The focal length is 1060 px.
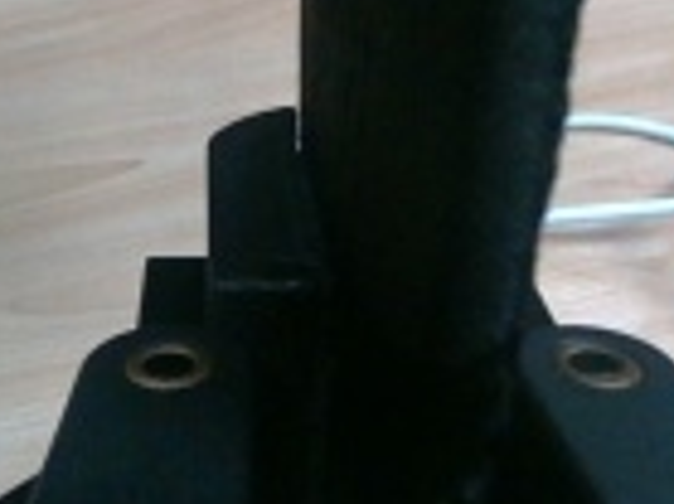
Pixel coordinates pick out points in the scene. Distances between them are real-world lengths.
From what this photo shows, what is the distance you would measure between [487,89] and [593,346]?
3.1 centimetres

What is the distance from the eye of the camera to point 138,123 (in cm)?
36.3

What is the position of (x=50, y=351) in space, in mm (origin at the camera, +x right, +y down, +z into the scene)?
(-81, 28, 293)

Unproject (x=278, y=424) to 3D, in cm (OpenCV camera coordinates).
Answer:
(-0.5, 1.3, 8.4)

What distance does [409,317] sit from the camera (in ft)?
0.22

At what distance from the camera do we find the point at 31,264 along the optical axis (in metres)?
0.31

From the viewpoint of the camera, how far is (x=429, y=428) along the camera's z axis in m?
0.07

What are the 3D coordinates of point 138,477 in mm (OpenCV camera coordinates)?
(-12, 14, 64)

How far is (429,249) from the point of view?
0.207 ft

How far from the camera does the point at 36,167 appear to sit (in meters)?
0.34

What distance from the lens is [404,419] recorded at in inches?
2.81

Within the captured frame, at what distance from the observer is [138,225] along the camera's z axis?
1.084ft

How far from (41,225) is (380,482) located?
266 mm

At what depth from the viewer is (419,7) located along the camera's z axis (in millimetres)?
56
